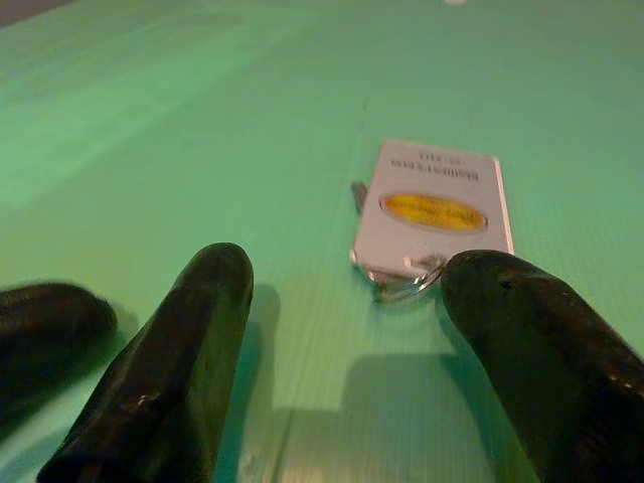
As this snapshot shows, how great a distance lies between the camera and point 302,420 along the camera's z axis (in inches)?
3.80

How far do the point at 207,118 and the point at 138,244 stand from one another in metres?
0.09

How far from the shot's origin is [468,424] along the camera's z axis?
0.10 m

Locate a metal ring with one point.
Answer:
(409, 282)

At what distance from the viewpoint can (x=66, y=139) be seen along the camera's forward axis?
20.0 centimetres

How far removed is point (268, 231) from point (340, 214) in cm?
2.8

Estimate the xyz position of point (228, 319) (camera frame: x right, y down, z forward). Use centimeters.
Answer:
(-1.8, 1.6, 8.0)

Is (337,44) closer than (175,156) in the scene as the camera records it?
No

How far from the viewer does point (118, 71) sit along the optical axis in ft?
0.85

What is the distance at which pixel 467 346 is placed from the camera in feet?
0.36

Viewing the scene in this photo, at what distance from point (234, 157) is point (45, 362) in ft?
0.36

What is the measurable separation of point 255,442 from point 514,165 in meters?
0.15

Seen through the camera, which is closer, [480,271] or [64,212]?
[480,271]

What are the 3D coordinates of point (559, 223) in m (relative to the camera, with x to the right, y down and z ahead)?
(0.087, -0.005, 0.147)

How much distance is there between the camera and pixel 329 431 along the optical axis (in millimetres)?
95

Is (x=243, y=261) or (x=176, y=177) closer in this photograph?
(x=243, y=261)

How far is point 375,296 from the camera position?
12.2cm

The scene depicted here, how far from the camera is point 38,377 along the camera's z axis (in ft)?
0.32
